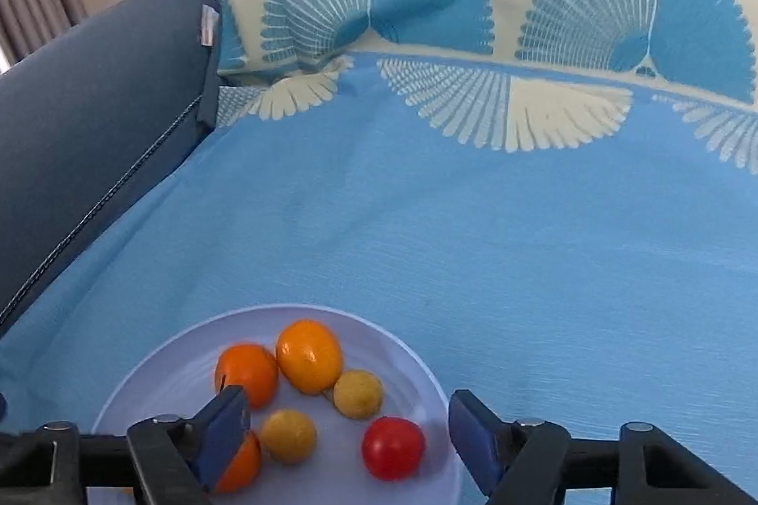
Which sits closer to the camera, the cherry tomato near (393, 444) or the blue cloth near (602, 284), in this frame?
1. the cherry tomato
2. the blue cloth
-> 1. the cherry tomato
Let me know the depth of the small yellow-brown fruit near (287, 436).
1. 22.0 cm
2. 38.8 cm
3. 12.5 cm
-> 1. 22.0 cm
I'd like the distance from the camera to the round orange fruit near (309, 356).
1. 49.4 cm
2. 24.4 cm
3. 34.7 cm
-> 2. 24.4 cm
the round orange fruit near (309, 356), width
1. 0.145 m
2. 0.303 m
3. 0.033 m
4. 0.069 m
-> 3. 0.033 m
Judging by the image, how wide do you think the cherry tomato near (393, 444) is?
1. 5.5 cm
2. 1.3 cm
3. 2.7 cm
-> 3. 2.7 cm
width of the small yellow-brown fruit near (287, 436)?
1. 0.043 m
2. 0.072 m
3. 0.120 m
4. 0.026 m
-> 4. 0.026 m
